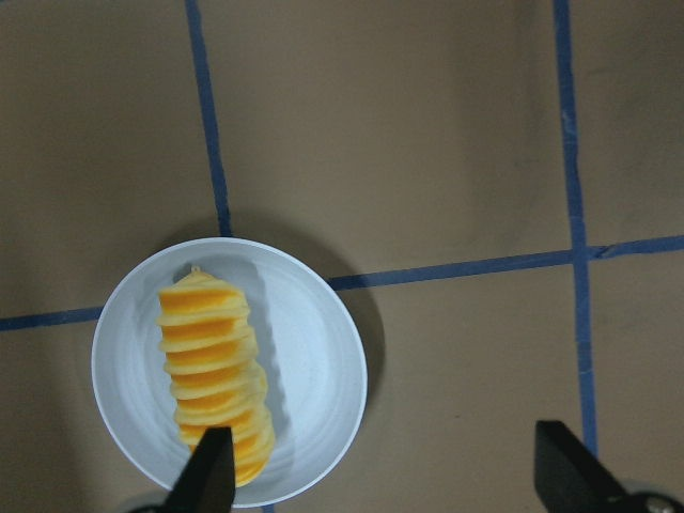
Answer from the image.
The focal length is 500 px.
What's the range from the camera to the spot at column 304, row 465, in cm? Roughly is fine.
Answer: About 37 cm
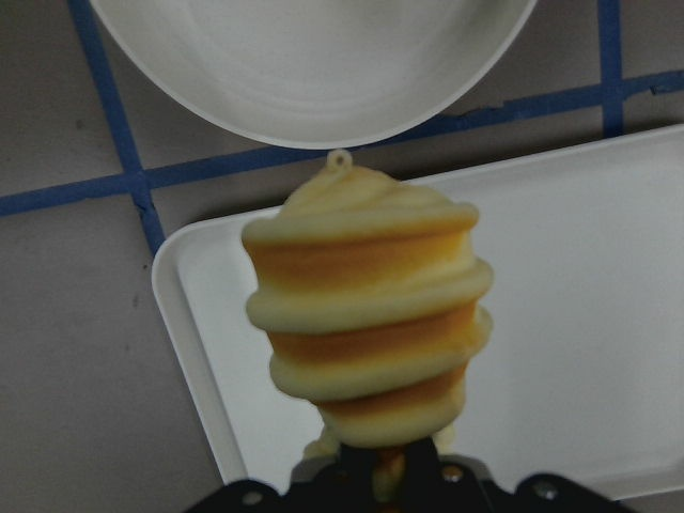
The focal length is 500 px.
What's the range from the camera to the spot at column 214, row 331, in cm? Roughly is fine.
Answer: About 28 cm
